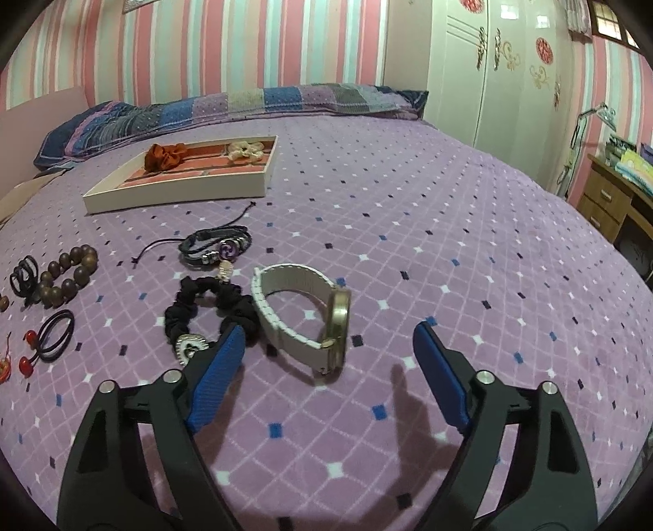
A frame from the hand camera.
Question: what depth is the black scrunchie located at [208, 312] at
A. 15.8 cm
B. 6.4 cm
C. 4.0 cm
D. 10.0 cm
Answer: A. 15.8 cm

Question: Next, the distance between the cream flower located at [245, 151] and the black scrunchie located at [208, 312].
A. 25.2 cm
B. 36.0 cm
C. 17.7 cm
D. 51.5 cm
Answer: B. 36.0 cm

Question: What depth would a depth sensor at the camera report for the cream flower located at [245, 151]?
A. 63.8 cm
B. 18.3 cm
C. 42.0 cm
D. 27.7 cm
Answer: C. 42.0 cm

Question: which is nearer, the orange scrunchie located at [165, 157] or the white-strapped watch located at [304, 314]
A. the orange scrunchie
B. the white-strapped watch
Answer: B. the white-strapped watch

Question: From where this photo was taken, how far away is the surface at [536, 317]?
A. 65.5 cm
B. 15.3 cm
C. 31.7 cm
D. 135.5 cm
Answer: B. 15.3 cm

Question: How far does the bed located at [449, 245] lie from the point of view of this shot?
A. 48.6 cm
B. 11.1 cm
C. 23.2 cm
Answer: C. 23.2 cm

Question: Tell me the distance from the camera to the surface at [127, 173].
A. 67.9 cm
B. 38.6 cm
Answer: B. 38.6 cm

